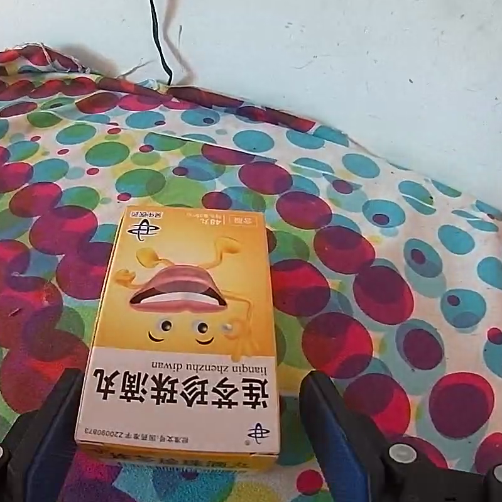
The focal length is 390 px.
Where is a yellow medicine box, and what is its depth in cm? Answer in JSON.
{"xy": [180, 381], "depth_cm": 9.6}
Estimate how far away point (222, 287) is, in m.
0.11
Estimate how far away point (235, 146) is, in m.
0.21
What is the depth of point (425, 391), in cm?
12.3
